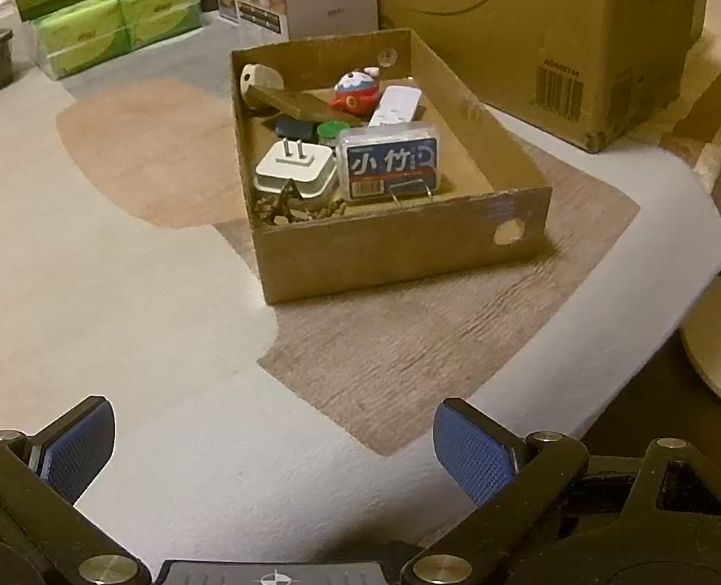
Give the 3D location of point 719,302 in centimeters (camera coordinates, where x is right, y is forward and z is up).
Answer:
(71.8, 96.6, -2.8)

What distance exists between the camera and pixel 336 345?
37.1cm

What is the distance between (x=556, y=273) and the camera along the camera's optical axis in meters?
0.41

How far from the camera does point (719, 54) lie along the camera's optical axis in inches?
29.36

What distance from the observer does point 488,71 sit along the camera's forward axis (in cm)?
57.4

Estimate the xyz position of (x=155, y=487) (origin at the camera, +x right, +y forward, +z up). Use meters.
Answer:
(-0.114, 0.297, -0.113)

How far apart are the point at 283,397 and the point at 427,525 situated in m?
0.12

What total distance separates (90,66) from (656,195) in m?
0.78

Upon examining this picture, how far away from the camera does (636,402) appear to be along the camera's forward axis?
0.88 metres

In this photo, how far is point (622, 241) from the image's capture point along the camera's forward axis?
0.44 meters

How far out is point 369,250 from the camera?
38.2 centimetres

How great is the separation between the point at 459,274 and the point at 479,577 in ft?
1.19

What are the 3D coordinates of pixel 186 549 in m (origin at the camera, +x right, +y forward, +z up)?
(-0.089, 0.272, -0.139)

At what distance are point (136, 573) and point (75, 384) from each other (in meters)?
0.34

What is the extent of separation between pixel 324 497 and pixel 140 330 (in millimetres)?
182

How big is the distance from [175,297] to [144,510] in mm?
171

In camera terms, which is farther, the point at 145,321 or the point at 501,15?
the point at 501,15

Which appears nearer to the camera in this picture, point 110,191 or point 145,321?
point 145,321

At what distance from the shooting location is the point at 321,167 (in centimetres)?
46.7

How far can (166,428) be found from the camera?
32.5cm

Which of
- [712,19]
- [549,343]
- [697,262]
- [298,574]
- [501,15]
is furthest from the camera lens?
[712,19]

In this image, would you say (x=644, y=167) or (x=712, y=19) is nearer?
(x=644, y=167)

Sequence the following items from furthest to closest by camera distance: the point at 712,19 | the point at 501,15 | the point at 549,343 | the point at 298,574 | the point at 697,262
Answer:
1. the point at 712,19
2. the point at 501,15
3. the point at 697,262
4. the point at 549,343
5. the point at 298,574
